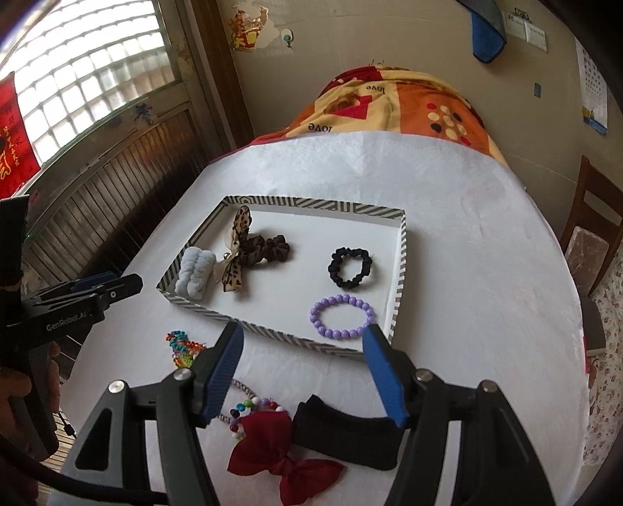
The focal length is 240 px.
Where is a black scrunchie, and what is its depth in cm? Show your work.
Pixel: (338, 257)
Endpoints: (329, 264), (369, 272)
Apparent size = √((369 - 329)² + (272 - 264)²) = 41 px
True size ≈ 5.5 cm
Distance = focal length × true size / apparent size = 240 × 5.5 / 41 = 32.2 cm
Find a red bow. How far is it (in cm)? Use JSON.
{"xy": [264, 447], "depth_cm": 16.7}
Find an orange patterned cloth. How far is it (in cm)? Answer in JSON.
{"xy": [384, 99], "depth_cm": 47.2}
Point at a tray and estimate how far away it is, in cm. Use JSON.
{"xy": [273, 304], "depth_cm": 30.2}
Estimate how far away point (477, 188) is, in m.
0.344
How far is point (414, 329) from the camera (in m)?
0.250
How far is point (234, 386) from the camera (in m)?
0.240
